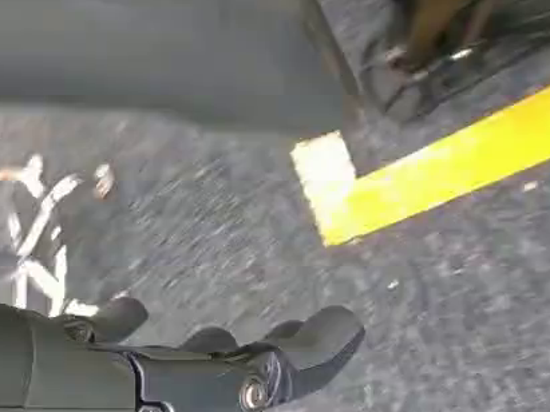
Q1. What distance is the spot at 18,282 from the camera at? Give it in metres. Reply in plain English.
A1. I'd estimate 1.088m.

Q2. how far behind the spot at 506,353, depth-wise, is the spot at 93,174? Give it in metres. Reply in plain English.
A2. Around 0.400m, I think.

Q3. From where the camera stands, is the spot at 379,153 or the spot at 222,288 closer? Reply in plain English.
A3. Should be the spot at 379,153.

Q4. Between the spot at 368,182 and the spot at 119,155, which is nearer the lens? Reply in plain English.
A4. The spot at 368,182 is closer to the camera.

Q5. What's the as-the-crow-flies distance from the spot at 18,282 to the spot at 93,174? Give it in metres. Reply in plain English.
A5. About 0.276m apart.

